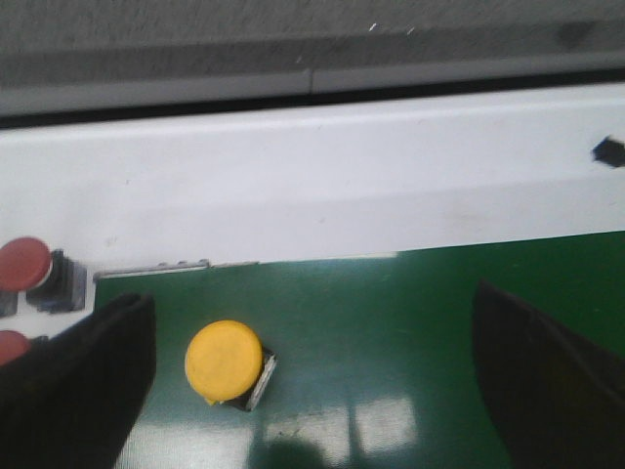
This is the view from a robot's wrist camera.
Query: Do we move right or left to line up with the red button seen at <24, 256>?
Result: Left
Query: from the fingertips, is the yellow button seen at <225, 352> under 0.3m away
Result: Yes
Query: Would the gripper still be short of the red button seen at <24, 256> after advancing 0.5m in the direction it points?
Result: No
